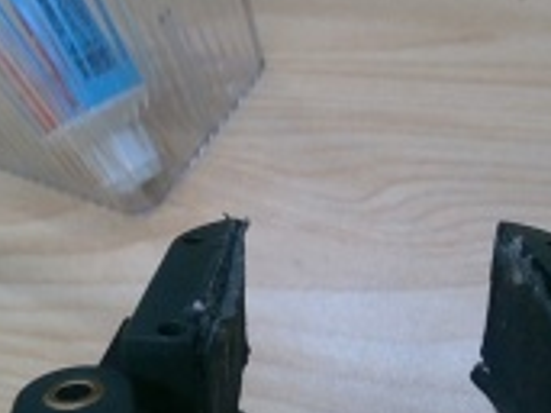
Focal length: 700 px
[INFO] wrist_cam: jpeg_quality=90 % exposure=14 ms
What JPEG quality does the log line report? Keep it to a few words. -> 90 %
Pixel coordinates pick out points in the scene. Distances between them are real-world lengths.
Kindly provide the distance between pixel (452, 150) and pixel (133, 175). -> About 3.9 inches
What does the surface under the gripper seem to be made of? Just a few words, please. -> Light wood or wood-effect laminate
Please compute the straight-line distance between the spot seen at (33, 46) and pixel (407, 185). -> About 4.3 inches
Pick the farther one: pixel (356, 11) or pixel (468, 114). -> Pixel (356, 11)
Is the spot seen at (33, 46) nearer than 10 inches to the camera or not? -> Yes
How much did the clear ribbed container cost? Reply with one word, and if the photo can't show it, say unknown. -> Unknown
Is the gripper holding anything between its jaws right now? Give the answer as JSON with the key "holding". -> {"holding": "no"}
